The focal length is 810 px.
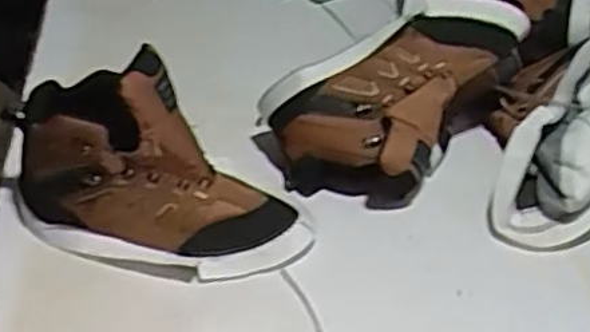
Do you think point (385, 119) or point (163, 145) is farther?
point (385, 119)

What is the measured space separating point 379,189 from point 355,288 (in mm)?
137

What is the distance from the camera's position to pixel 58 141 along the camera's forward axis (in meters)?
0.73

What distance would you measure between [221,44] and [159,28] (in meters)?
0.10

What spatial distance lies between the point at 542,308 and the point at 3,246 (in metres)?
0.51

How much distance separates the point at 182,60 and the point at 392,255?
66.7 centimetres

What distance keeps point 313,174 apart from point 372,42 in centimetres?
15.5

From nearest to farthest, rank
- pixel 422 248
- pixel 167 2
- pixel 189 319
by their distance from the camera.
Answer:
pixel 189 319
pixel 422 248
pixel 167 2

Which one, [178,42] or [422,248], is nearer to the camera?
[422,248]

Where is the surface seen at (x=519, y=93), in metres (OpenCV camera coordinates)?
(0.260, -0.084, 0.920)

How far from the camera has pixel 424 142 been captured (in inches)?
32.51

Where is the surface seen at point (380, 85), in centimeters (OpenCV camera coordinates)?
(9.0, -8.5, 84.1)

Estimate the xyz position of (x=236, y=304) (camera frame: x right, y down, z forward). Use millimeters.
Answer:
(-53, 126, 742)

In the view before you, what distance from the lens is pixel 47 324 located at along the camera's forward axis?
0.71 meters

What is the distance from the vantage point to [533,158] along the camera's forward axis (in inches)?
32.97

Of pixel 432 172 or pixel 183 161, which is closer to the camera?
pixel 183 161

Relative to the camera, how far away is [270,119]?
87.4 centimetres

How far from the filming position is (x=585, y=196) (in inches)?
31.67

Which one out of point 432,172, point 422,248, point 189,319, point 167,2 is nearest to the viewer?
point 189,319

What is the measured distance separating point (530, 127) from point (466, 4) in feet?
0.50

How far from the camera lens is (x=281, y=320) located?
0.72 meters

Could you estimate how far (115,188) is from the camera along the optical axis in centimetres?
74.9

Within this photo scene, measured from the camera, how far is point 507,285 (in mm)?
777
